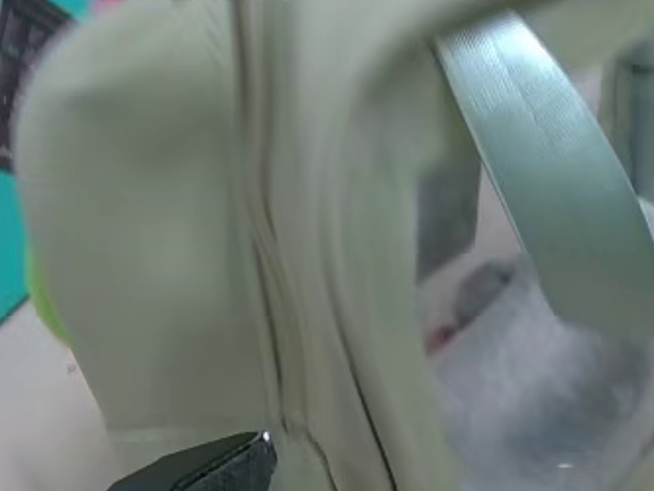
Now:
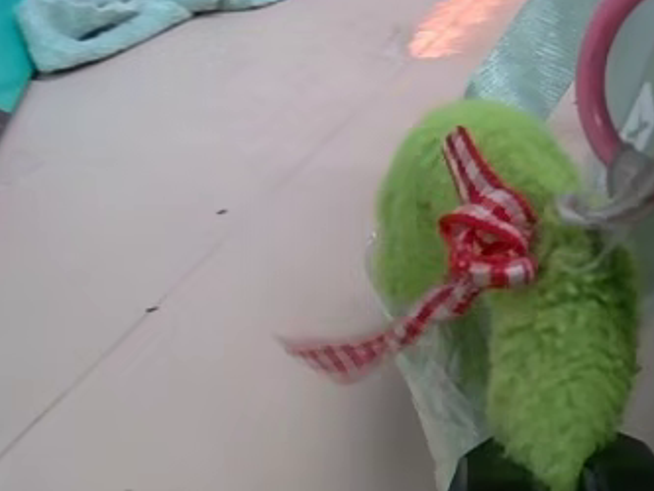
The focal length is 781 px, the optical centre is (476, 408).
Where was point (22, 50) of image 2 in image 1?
hidden
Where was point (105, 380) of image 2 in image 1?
hidden
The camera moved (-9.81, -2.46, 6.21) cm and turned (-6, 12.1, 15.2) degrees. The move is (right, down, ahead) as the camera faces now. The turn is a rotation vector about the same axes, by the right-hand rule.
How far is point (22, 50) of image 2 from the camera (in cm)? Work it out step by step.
Same point in image 1: hidden, so can't triangulate
Depth by eye ≈ 46.3 cm
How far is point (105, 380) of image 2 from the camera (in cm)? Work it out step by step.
Same point in image 1: hidden, so can't triangulate
Depth by eye ≈ 25.7 cm
